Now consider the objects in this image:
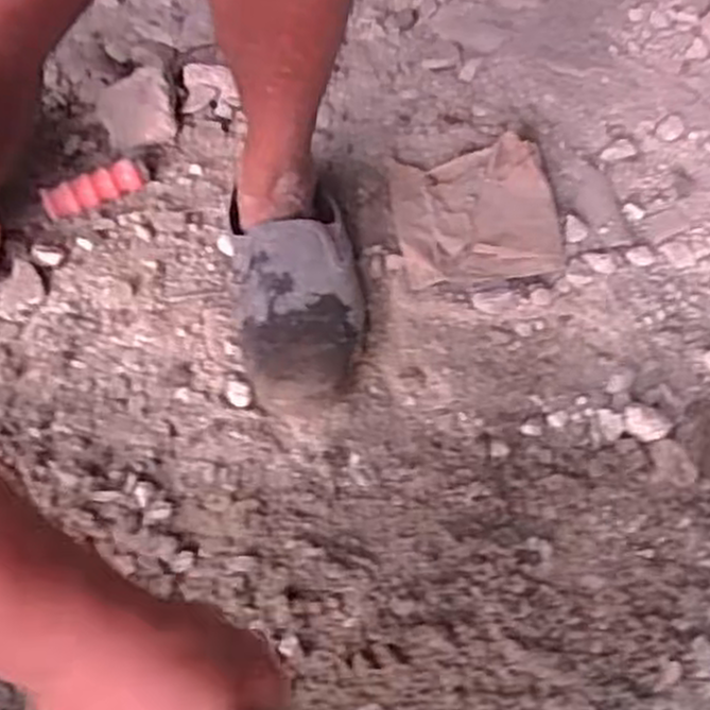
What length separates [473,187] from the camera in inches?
30.80

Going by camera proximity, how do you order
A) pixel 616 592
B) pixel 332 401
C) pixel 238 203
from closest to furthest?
pixel 616 592, pixel 332 401, pixel 238 203

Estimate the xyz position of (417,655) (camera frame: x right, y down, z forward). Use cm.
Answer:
(4.4, 19.7, 55.5)

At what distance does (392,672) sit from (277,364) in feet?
0.784

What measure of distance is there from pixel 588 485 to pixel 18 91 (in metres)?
0.451

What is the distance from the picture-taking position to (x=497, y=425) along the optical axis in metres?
0.656

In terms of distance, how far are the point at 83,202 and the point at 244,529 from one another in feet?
1.238

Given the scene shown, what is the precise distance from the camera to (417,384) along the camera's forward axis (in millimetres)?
683

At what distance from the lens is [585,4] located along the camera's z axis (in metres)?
0.983

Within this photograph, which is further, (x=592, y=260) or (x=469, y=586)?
(x=592, y=260)

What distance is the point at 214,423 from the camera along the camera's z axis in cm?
66.9

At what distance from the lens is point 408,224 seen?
78.1cm

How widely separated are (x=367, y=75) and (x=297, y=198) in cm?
30.3

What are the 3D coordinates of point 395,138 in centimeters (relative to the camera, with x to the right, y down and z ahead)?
(4.5, -23.1, 86.2)

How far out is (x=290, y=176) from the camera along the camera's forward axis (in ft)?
2.242

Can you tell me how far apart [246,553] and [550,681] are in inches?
8.84

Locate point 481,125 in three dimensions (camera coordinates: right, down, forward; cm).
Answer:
(13.8, -24.8, 86.0)

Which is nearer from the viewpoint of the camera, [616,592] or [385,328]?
[616,592]

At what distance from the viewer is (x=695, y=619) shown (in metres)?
0.556

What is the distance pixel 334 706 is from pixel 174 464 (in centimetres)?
21.7

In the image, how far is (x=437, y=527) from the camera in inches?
23.76

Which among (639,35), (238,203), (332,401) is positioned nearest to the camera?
(332,401)

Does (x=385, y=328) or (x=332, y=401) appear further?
(x=385, y=328)
